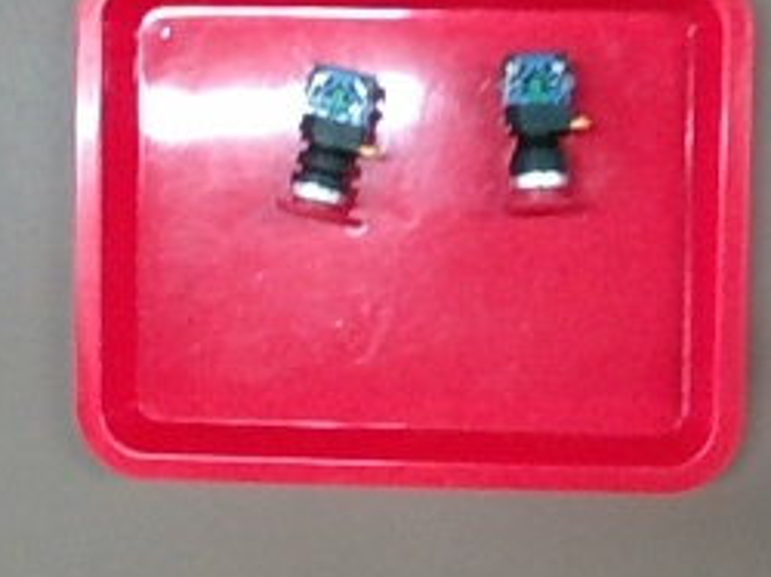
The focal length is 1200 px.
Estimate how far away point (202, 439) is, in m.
0.619
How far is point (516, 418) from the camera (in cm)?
62.3
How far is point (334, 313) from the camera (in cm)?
62.4
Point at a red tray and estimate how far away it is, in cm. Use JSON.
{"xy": [436, 337], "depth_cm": 62.3}
